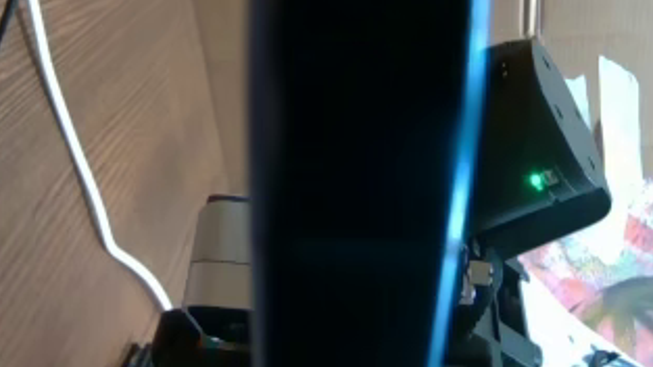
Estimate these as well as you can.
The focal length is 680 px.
Query: What distance is point (149, 124) from the camera at (m)?
Result: 0.716 metres.
Query: In this picture, how far from the camera is point (205, 21) (m)?
Result: 0.909 metres.
Query: So how far away from us is point (126, 222) in this picture (m)?
Result: 0.651 metres.
Query: Please verify whether the lens is less than 0.58 metres from point (555, 26).
Result: No.
Query: Given point (497, 222) and point (520, 309), return the one closer to the camera.
Result: Point (497, 222).
Query: Tell me the distance between point (520, 309) and point (149, 124). Measure in m.
Result: 0.504 metres.
